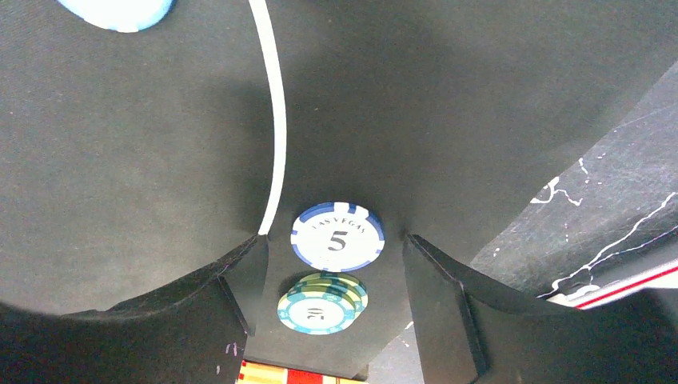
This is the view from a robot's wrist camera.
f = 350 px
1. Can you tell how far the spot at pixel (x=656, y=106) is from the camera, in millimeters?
Roughly 115 millimeters from the viewpoint.
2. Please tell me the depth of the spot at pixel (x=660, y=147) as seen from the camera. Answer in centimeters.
13 centimeters, roughly.
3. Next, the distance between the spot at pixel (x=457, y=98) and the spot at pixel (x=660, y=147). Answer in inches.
About 3 inches.
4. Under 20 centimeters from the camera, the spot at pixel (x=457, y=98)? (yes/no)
Yes
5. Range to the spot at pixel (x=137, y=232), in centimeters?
Roughly 16 centimeters from the viewpoint.
